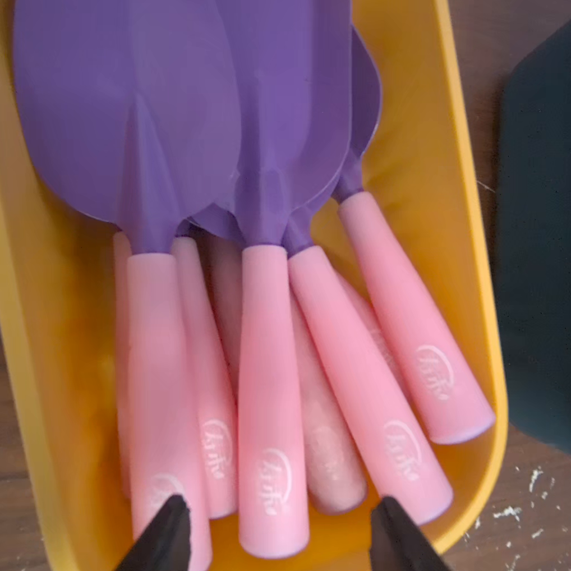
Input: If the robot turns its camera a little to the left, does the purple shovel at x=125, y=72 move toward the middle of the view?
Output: yes
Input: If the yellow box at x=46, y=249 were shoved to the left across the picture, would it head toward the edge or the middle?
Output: the edge
